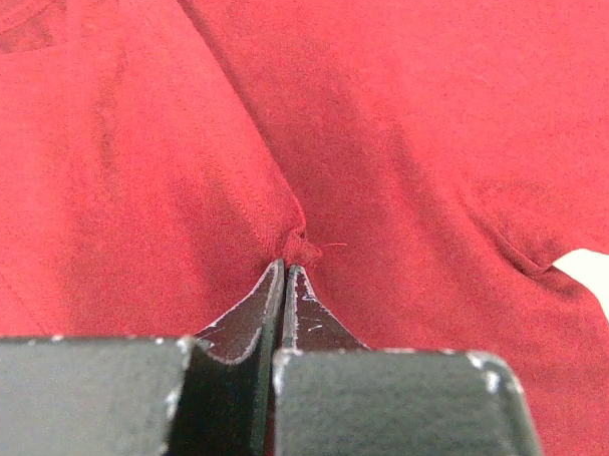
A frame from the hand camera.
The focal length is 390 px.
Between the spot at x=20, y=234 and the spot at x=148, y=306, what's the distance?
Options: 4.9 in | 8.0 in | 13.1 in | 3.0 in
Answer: 3.0 in
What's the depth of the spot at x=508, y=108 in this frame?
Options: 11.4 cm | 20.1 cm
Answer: 20.1 cm
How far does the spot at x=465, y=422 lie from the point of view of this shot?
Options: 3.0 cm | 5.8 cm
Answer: 3.0 cm
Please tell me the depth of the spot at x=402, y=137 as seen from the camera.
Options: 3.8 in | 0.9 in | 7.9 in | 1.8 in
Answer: 7.9 in
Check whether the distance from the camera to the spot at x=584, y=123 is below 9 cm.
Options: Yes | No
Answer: No
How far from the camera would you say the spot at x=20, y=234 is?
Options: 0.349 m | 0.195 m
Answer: 0.195 m
